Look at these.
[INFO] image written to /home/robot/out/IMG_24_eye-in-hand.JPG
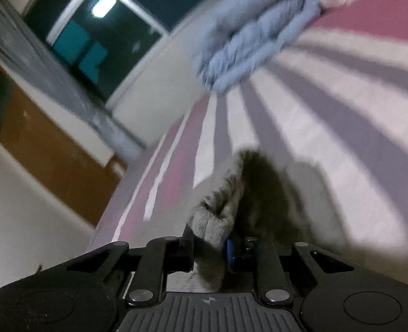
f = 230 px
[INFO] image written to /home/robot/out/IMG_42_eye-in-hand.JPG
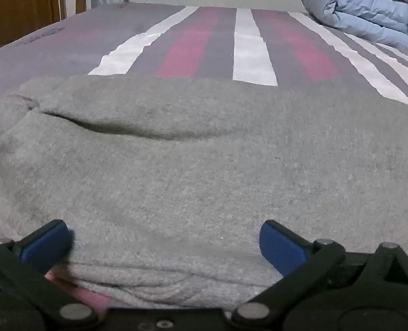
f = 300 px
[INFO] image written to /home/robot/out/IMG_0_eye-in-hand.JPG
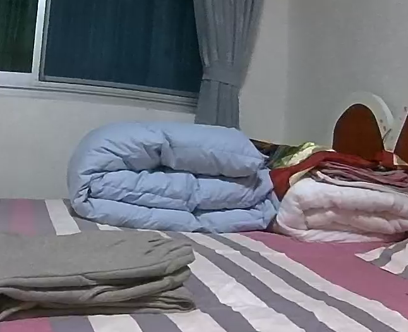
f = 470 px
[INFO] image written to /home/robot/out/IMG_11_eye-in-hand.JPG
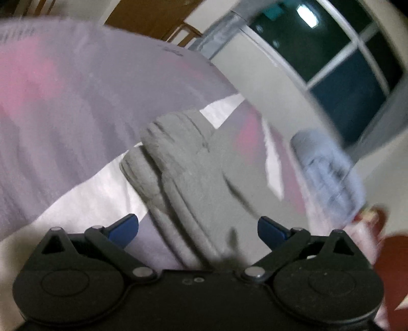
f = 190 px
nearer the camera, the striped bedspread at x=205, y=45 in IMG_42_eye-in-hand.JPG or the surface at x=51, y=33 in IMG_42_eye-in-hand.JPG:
The striped bedspread at x=205, y=45 in IMG_42_eye-in-hand.JPG.
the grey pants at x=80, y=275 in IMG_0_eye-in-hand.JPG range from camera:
1.7 ft.
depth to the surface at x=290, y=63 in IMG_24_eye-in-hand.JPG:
1.7 ft.
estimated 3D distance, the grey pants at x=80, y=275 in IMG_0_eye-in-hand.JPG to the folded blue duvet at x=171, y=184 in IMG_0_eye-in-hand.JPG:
2.2 ft.
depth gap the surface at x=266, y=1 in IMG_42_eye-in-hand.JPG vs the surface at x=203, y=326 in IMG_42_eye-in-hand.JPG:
4.6 ft.
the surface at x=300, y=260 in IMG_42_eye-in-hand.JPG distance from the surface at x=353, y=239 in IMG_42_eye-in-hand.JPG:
0.2 ft.
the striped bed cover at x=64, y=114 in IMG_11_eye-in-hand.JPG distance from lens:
0.4 ft.
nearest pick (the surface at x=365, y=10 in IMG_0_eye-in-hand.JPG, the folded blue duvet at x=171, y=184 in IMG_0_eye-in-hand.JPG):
The folded blue duvet at x=171, y=184 in IMG_0_eye-in-hand.JPG.
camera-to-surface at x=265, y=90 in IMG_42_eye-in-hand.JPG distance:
0.8 ft.
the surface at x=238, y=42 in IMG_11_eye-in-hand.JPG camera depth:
4.4 ft.
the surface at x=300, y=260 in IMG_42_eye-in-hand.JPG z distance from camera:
0.3 ft.
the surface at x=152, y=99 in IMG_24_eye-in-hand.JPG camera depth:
5.6 ft.
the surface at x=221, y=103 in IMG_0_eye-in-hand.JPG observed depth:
7.0 ft.
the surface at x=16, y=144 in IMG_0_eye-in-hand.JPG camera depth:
6.0 ft.
